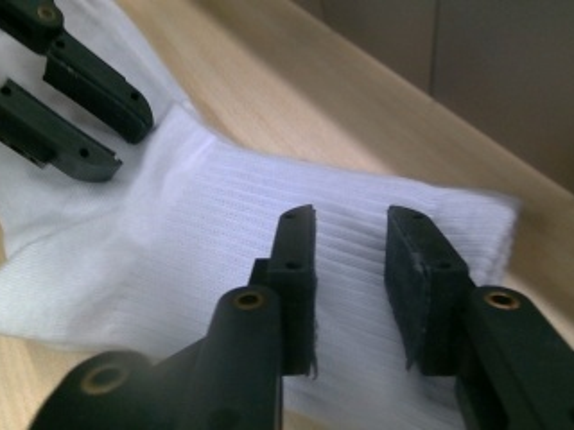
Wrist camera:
Operator: Is the spot at x=472, y=203 located more distant from the camera compared to the cuff at x=207, y=224? Answer in JSON.
Robot: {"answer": false}
Operator: Hey, which is nearer the camera, the spot at x=298, y=226 or the spot at x=173, y=111? Answer in JSON.
Robot: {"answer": "spot at x=298, y=226"}
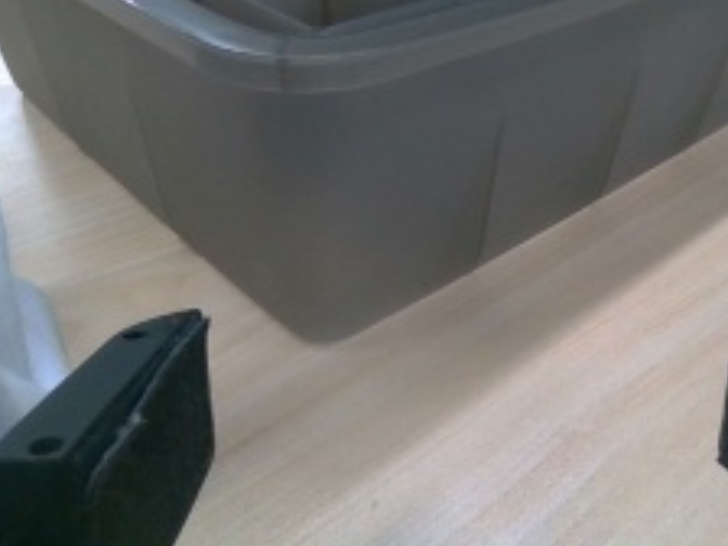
Operator: Is the spot at x=316, y=443 located more distant from the camera compared to the spot at x=14, y=190? Answer in JSON.
Robot: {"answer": false}
Operator: Hey, which is nearer the camera, the spot at x=206, y=60 or the spot at x=180, y=391? Answer in JSON.
Robot: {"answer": "spot at x=180, y=391"}
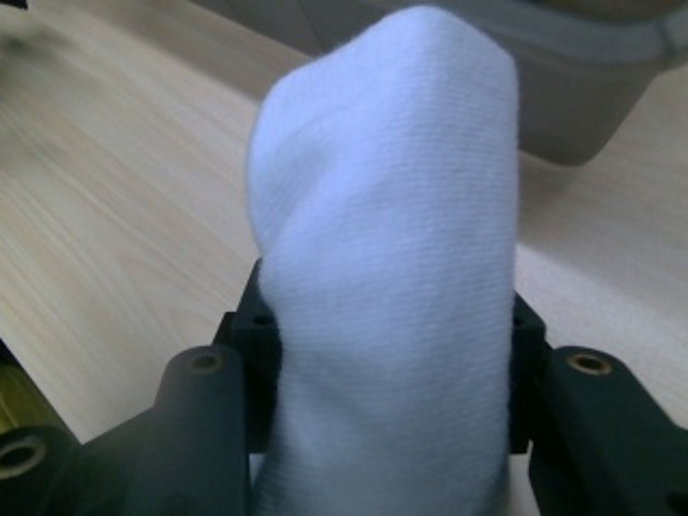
Operator: Is the rolled white sock at x=388, y=267 located more distant from the camera compared to the spot at x=76, y=65? Answer in JSON.
Robot: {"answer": false}
Operator: Hey, which is nearer the camera, the spot at x=110, y=179 or the spot at x=377, y=317? Answer in JSON.
Robot: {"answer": "spot at x=377, y=317"}
